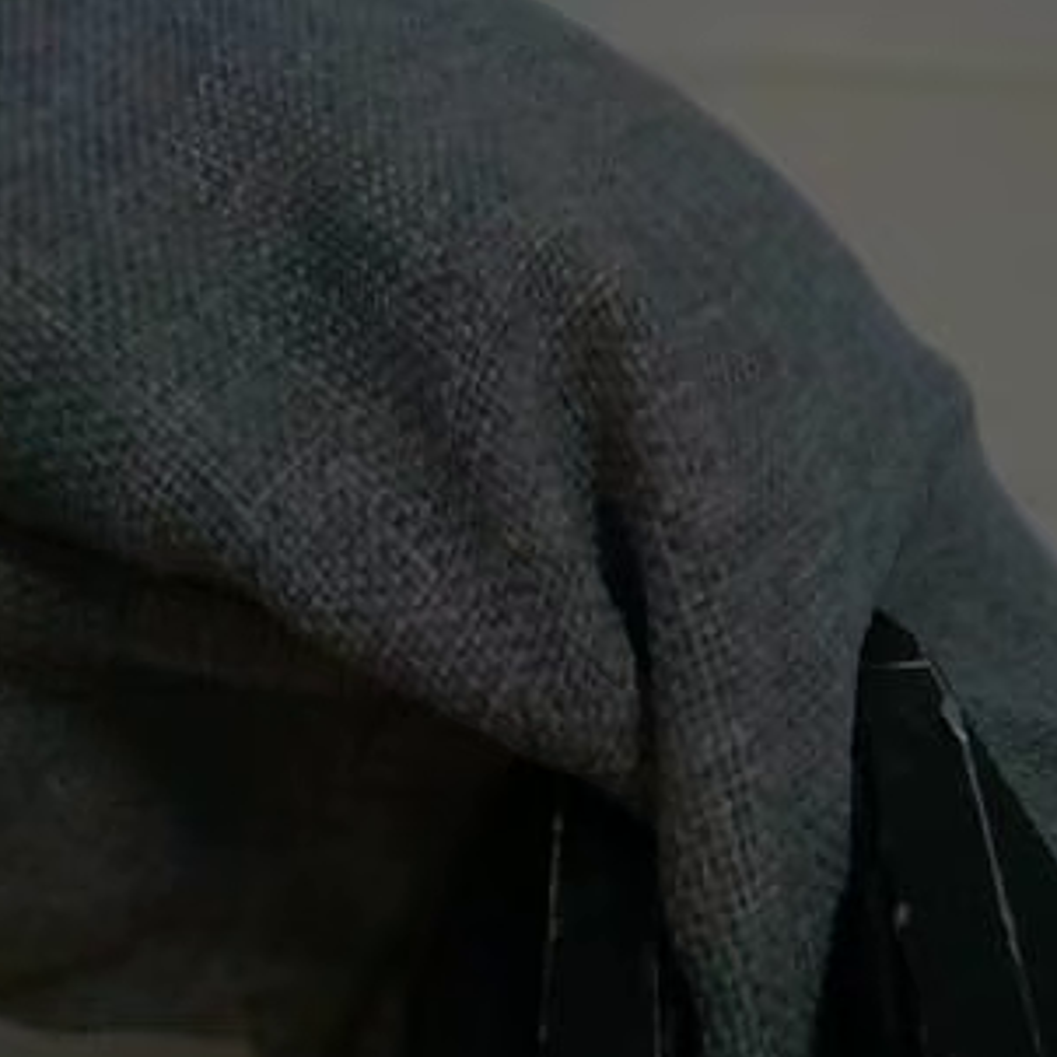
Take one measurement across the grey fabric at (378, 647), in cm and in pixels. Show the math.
Physical size ≈ 8.7 cm
Endpoints: (166, 1022), (685, 105)
Size in the image = √((685 - 166)² + (1022 - 105)²) = 1054 px
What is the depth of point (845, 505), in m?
0.089
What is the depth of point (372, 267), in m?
0.083
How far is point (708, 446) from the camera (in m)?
0.080
